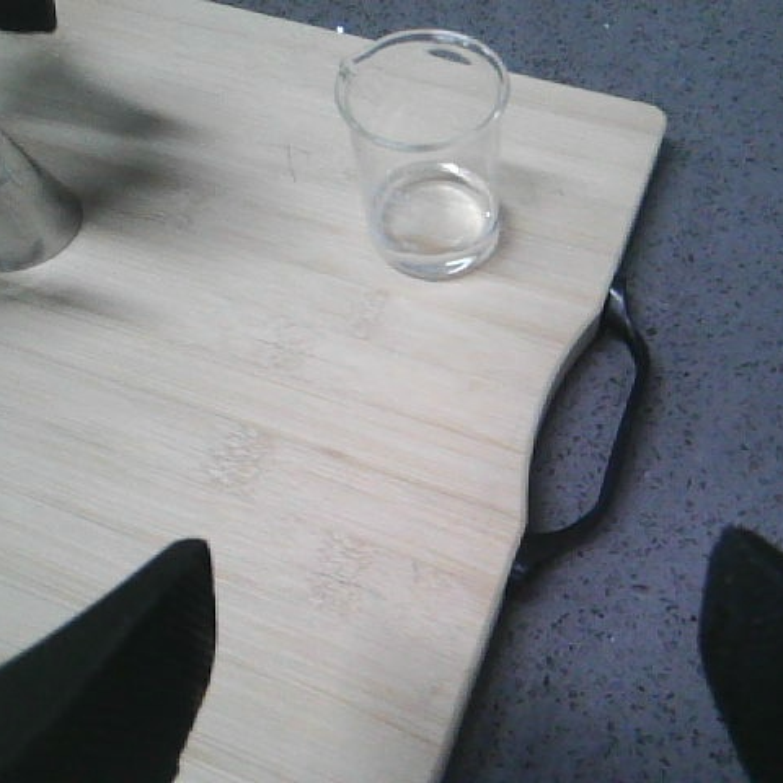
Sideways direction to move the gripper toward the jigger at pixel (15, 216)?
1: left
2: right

1

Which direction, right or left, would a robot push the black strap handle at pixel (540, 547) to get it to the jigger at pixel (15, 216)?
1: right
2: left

2

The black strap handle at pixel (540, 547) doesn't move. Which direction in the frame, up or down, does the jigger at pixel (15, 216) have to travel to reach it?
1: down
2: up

1

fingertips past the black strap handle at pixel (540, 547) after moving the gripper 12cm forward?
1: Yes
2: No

1

